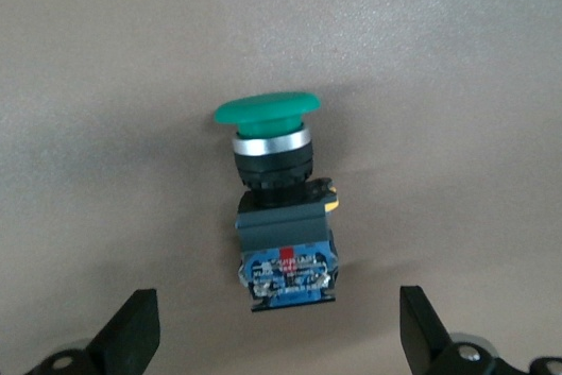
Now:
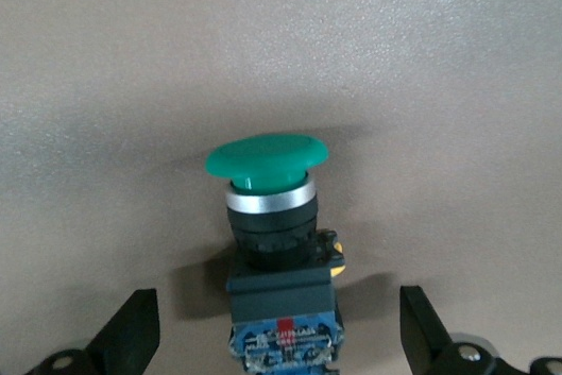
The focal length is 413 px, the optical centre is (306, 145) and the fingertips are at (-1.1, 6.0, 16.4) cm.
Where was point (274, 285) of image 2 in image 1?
[276, 218]
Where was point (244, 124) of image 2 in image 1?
[248, 86]
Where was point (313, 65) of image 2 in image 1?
[308, 31]
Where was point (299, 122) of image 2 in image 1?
[296, 82]
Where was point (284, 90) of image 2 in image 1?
[282, 54]
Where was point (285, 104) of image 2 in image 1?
[283, 67]
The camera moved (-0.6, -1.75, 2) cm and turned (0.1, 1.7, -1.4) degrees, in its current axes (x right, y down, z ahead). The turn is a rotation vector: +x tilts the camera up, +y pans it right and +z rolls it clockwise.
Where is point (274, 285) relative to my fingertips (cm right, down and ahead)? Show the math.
In image 1: (276, 218)
Lens distortion: small
Corrected for the turn = (276, 218) rotated by (-0.1, -1.7, 1.4) degrees = (262, 218)
Disparity in y = 218 - 285 = -67 px
Pixels from centre = 218 - 145 = 73 px
Depth = (focal length * move down - pixels from centre * move ahead) / disparity = (413 * (-1.75) - 73 * 2) / (-67) = (-722.75 - 146) / (-67) = -868.75 / (-67) = 13.0 cm
Right of the camera = (x - centre x) * depth / focal length = (274 - 306) * 13.0 / 413 = -1.0 cm
Down from the camera = (y - centre y) * depth / focal length = (285 - 145) * 13.0 / 413 = 4.4 cm
Offset = (right, down, depth) - fingertips = (-1.0, 4.4, 13.0) - (-1.1, 6.0, 16.4) = (0.1, -1.6, -3.4) cm
If I closed now, would that point be between the fingertips? no
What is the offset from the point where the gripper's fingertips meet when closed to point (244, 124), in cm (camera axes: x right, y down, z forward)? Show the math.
In image 1: (248, 86)
Lens distortion: small
Corrected for the turn = (248, 86) rotated by (-0.1, -1.7, 1.4) degrees = (237, 85)
Disparity in y = 85 - 124 = -39 px
Pixels from centre = 85 - 145 = -60 px
Depth = (focal length * move down - pixels from centre * move ahead) / disparity = (413 * (-1.75) - (-60) * 2) / (-39) = (-722.75 - (-120)) / (-39) = -602.75 / (-39) = 15.5 cm
Right of the camera = (x - centre x) * depth / focal length = (244 - 306) * 15.5 / 413 = -2.3 cm
Down from the camera = (y - centre y) * depth / focal length = (124 - 145) * 15.5 / 413 = -0.8 cm
Offset = (right, down, depth) - fingertips = (-2.3, -0.8, 15.5) - (-1.1, 6.0, 16.4) = (-1.2, -6.8, -0.9) cm
If I closed now, would that point be between the fingertips? no
